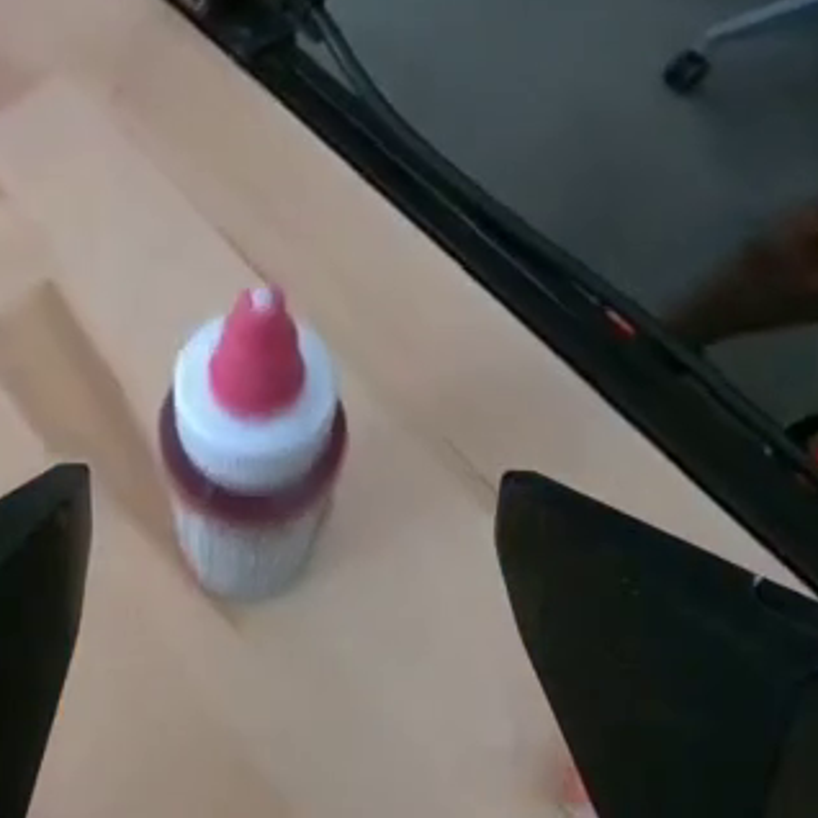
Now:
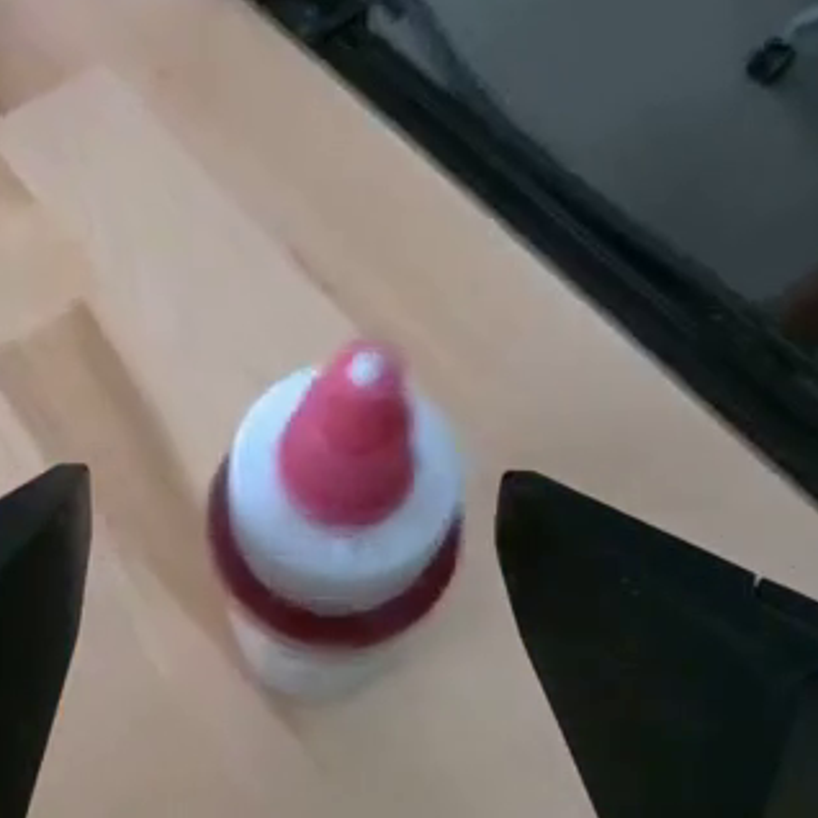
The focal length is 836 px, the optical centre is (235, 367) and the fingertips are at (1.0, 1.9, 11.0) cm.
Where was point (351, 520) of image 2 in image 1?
[260, 414]
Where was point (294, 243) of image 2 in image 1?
[231, 232]
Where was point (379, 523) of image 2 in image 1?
[281, 415]
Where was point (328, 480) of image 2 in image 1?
[243, 384]
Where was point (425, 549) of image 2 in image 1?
[317, 434]
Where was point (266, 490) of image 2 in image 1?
[200, 396]
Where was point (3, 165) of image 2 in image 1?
out of view
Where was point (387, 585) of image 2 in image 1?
[291, 464]
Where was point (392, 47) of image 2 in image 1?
[314, 64]
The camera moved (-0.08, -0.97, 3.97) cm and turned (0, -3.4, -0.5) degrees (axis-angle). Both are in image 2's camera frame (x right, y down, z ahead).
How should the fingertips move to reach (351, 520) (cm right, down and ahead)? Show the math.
In image 1: (260, 414)
Lens distortion: small
With the camera's turn undone = (260, 414) rotated by (0, 3.4, 0.5) degrees = (309, 415)
Shift in y = 415 − 520 = -105 px
Pixels from centre = 415 − 367 = 48 px
Depth = (focal length × move down − pixels from centre × move ahead) / shift = (836 × (-0.97) − 48 × 3.97) / (-105) = (-810.92 − 190.56) / (-105) = -1001.48 / (-105) = 9.5 cm
Right of the camera = (x − centre x) × depth / focal length = (351 − 235) × 9.5 / 836 = 1.3 cm
Down from the camera = (y − centre y) × depth / focal length = (520 − 367) × 9.5 / 836 = 1.7 cm
From the fingertips = (right, down, depth) − fingertips = (1.3, 1.7, 9.5) − (1.0, 1.9, 11.0) = (0.3, -0.2, -1.5) cm
Would closing now pinch that exact spot? yes
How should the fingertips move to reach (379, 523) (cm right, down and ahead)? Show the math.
In image 1: (281, 415)
Lens distortion: small
With the camera's turn undone = (281, 415) rotated by (0, 3.4, 0.5) degrees = (331, 416)
Shift in y = 416 − 523 = -107 px
Pixels from centre = 416 − 367 = 49 px
Depth = (focal length × move down − pixels from centre × move ahead) / shift = (836 × (-0.97) − 49 × 3.97) / (-107) = (-810.92 − 194.53) / (-107) = -1005.45 / (-107) = 9.4 cm
Right of the camera = (x − centre x) × depth / focal length = (379 − 235) × 9.4 / 836 = 1.6 cm
Down from the camera = (y − centre y) × depth / focal length = (523 − 367) × 9.4 / 836 = 1.8 cm
From the fingertips = (right, down, depth) − fingertips = (1.6, 1.8, 9.4) − (1.0, 1.9, 11.0) = (0.6, -0.1, -1.6) cm
Would closing now pinch that exact spot? yes
